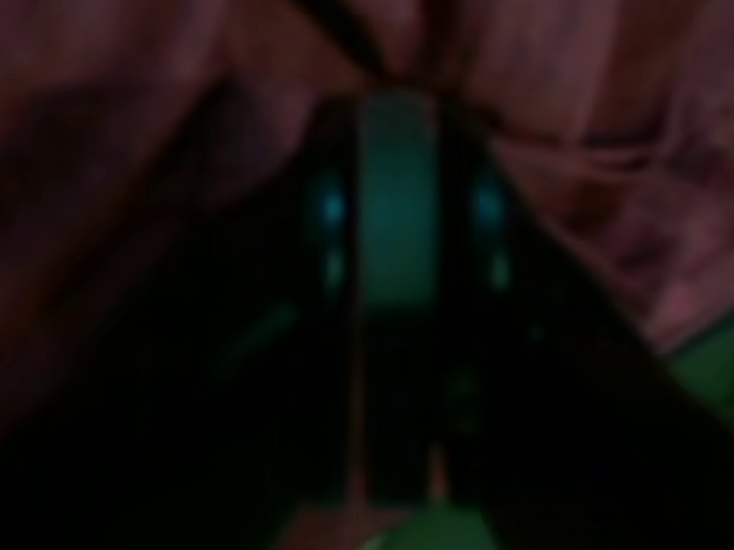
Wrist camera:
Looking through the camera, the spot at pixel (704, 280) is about 262 mm away.
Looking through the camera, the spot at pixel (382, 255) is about 99 mm away.
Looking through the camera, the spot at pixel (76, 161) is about 135 mm away.
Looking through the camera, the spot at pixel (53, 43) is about 127 mm away.
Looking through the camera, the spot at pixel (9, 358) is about 147 mm away.
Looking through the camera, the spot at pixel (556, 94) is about 153 mm away.
